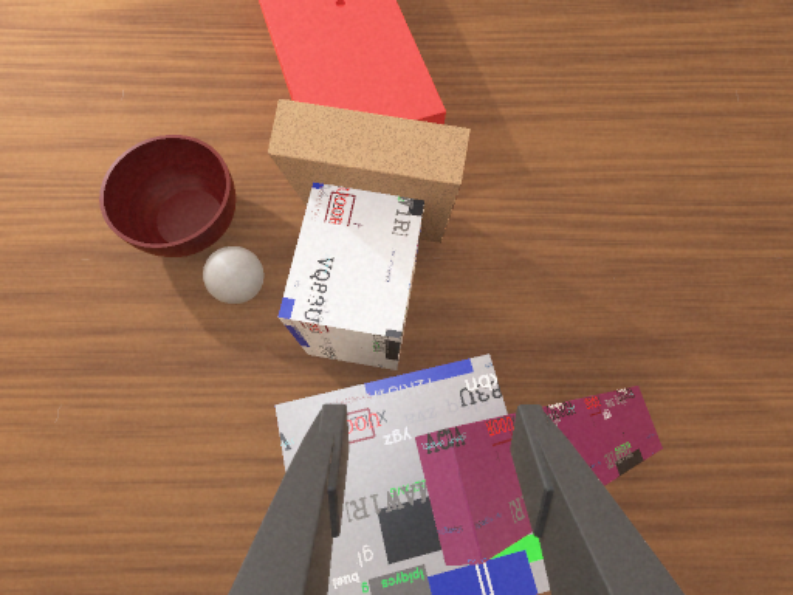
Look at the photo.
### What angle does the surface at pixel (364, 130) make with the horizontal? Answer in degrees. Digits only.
13

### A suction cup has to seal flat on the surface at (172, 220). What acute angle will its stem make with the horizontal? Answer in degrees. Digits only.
90

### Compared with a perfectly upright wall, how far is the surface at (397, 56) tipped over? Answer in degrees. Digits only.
90

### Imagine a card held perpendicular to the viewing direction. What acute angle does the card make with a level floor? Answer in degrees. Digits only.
18

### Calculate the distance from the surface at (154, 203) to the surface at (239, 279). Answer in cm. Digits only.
10.9

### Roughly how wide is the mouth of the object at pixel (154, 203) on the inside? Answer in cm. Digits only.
8.1

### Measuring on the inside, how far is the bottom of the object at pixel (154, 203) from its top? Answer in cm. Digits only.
4.1

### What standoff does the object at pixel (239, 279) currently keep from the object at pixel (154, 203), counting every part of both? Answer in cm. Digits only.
0.8

